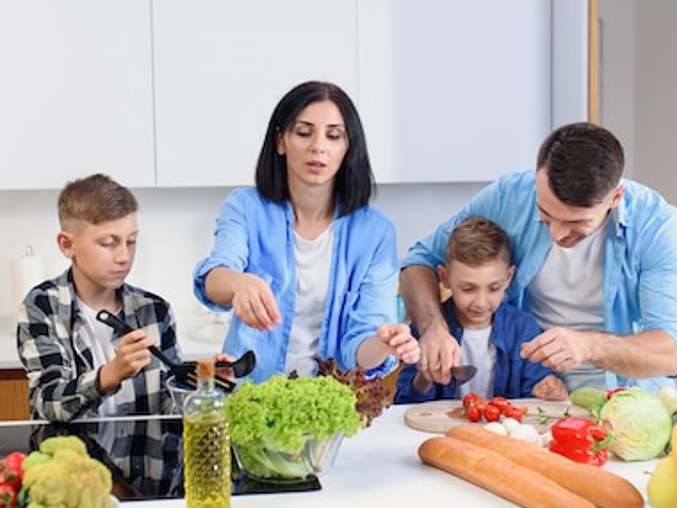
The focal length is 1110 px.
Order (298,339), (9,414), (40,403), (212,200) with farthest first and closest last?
(212,200) > (9,414) > (298,339) > (40,403)

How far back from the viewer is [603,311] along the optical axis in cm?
256

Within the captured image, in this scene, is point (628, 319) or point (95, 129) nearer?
point (628, 319)

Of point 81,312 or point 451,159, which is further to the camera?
point 451,159

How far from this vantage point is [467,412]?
2.22 meters

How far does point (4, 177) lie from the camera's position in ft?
11.9

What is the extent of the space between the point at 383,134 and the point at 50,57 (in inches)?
45.0

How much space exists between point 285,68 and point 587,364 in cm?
167

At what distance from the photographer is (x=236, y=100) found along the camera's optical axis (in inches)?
146

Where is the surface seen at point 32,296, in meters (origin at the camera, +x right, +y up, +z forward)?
(-0.65, -0.09, 2.32)

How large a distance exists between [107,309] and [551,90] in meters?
2.08

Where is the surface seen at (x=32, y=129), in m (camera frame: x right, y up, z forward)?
(-1.01, 0.41, 3.61)

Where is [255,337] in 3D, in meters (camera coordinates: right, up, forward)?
(-0.19, -0.19, 2.54)

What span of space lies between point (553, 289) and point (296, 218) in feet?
2.05

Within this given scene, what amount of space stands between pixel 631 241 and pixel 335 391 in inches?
39.1

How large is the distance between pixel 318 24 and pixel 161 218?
91 centimetres

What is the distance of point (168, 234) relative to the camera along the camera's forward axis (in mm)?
4025

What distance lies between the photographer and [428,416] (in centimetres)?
227

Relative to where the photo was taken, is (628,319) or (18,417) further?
(18,417)

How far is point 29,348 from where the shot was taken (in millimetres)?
2259

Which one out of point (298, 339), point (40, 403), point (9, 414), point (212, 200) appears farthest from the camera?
point (212, 200)

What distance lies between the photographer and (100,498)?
1.51 m

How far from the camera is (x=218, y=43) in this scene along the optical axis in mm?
3669
